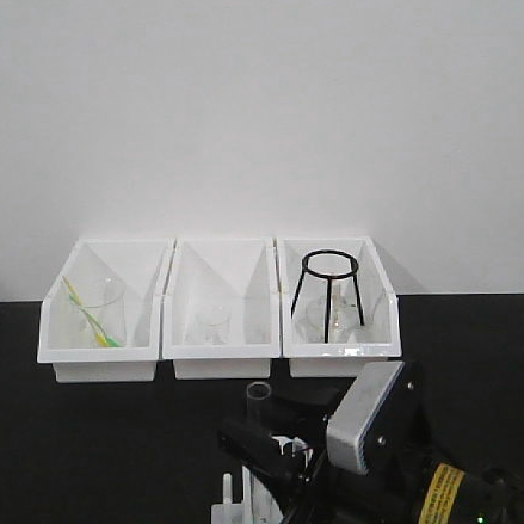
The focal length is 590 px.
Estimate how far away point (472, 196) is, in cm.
93.8
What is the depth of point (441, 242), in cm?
96.4
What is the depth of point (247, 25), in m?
0.817
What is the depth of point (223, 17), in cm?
81.4
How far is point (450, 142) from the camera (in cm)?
89.9
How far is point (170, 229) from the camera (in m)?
0.941
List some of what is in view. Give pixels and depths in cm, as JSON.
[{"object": "large clear glass beaker", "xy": [100, 300], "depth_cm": 95.7}, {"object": "black wire tripod stand", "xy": [331, 265], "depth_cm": 95.7}, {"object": "clear glassware under tripod", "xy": [308, 320], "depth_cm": 92.0}, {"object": "yellow green stirring rod", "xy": [104, 338], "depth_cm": 86.2}, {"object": "small clear glass beaker", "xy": [216, 319], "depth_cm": 91.7}]
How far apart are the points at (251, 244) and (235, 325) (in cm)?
13.2
